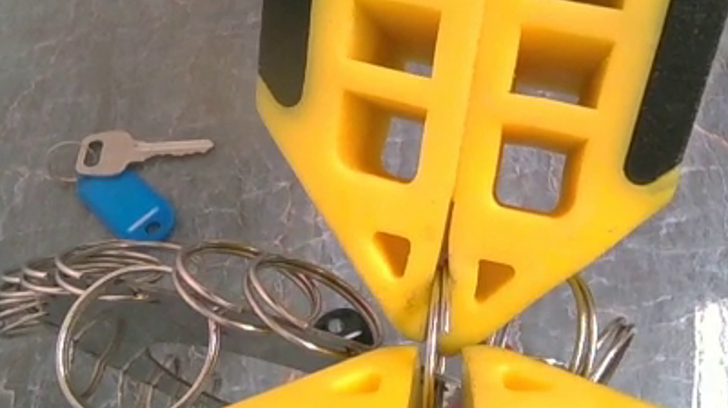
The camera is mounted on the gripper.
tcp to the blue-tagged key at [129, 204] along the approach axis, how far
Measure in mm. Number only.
163

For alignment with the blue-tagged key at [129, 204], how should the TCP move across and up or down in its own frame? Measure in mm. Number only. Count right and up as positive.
[-122, -80]

